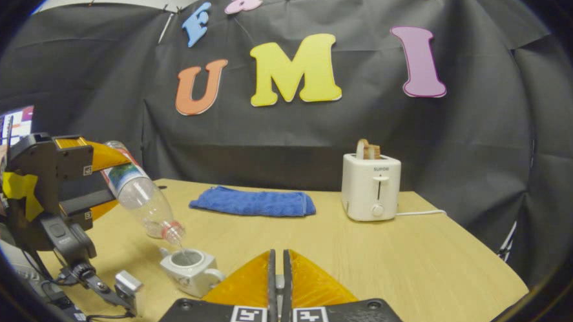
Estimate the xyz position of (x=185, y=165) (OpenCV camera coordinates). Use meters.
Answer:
(-0.491, 0.025, 0.910)

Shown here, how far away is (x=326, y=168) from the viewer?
0.69 meters

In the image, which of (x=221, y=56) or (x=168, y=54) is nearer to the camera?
(x=221, y=56)

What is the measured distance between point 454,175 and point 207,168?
38.04 inches

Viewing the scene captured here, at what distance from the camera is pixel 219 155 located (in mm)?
826

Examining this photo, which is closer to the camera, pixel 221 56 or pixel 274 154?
pixel 274 154

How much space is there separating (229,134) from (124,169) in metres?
0.62

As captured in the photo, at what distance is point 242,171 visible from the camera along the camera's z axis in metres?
0.80

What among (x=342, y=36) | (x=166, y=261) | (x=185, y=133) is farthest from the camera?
(x=185, y=133)

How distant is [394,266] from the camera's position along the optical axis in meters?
0.26

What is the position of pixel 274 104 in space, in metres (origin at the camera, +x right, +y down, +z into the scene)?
(-0.042, -0.239, 0.734)

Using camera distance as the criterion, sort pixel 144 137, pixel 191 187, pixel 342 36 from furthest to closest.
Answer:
pixel 144 137 > pixel 191 187 > pixel 342 36

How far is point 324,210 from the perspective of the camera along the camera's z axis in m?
0.54

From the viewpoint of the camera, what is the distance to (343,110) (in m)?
0.63

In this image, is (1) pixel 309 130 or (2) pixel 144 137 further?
(2) pixel 144 137

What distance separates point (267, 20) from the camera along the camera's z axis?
710 millimetres

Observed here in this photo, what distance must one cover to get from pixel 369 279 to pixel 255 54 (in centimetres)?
90.1

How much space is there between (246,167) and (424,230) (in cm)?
65.3

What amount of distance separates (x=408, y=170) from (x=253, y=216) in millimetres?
511

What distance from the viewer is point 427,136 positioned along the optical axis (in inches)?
20.92

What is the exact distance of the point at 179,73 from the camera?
3.036 feet

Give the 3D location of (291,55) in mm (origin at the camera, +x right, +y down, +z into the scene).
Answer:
(19, -453, 685)

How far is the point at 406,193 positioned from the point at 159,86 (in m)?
1.34
